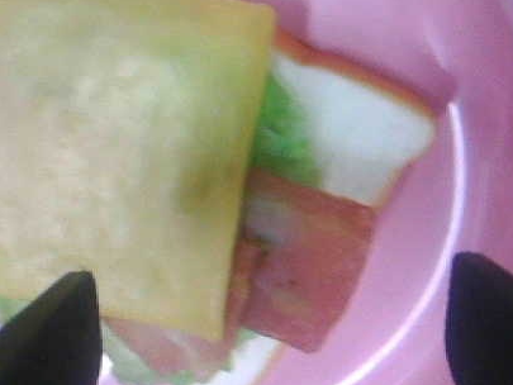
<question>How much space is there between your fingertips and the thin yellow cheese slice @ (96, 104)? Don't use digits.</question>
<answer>Sixty-six millimetres</answer>
